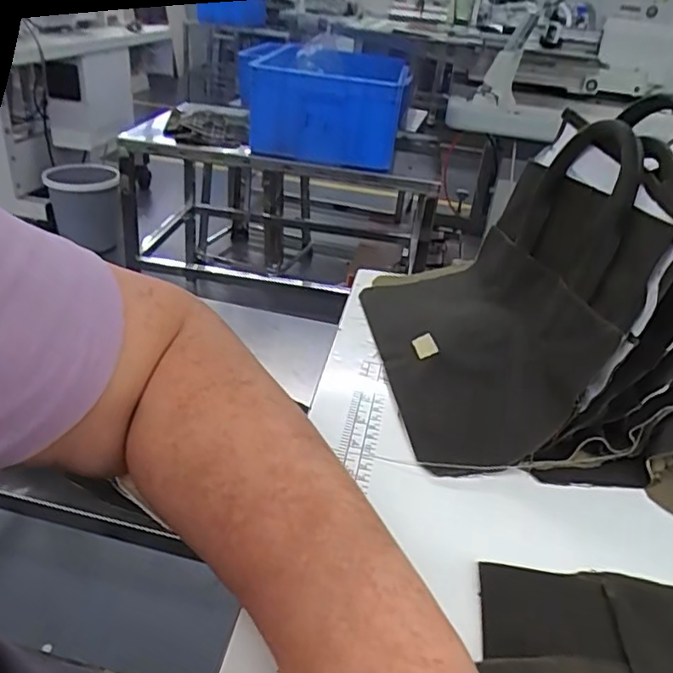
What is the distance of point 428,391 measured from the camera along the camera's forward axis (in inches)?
17.03

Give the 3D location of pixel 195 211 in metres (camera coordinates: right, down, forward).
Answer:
(-0.503, -0.448, 2.183)

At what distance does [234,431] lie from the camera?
0.270 m

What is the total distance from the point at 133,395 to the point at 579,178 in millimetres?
362

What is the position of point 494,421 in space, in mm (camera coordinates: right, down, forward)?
(101, 54, 392)

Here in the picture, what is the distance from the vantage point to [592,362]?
0.361 meters

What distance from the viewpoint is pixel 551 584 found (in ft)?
1.021

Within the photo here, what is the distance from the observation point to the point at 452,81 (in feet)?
6.614

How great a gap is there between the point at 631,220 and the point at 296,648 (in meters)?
0.317

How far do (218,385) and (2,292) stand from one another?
3.83 inches

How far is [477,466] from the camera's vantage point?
373mm

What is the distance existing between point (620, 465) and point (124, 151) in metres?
1.515

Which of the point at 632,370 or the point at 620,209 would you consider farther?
the point at 620,209

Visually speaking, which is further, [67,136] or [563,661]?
[67,136]

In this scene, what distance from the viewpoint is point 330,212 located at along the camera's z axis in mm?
2897

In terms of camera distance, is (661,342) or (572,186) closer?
(661,342)

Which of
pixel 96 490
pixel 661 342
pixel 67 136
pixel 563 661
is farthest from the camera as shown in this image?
pixel 67 136

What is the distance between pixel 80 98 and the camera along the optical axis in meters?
2.196

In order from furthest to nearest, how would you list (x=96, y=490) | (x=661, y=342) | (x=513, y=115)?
(x=513, y=115) → (x=96, y=490) → (x=661, y=342)

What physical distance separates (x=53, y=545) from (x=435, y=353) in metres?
0.988

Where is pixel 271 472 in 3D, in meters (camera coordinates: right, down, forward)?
(-0.027, 0.057, 0.256)

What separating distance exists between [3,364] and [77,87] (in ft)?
7.469

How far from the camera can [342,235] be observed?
2341mm
